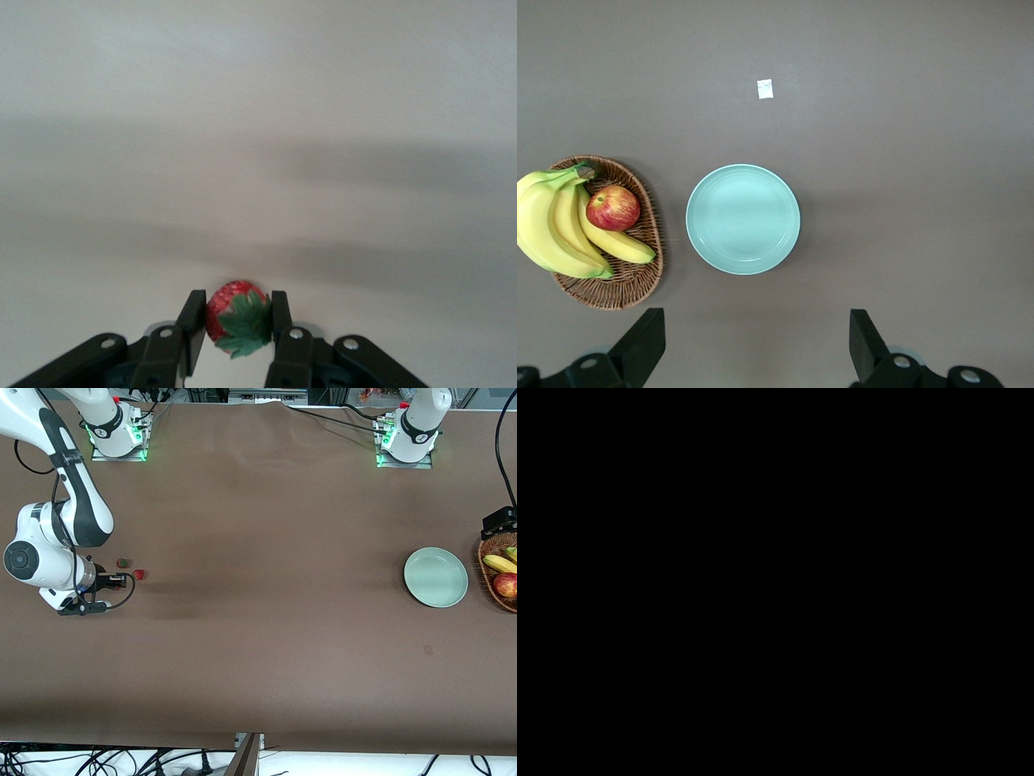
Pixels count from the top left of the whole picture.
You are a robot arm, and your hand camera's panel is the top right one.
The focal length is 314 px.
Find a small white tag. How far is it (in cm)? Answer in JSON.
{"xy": [765, 90], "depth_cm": 52.2}
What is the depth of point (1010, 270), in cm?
58.5
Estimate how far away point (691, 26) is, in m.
0.503
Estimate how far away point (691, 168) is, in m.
0.548
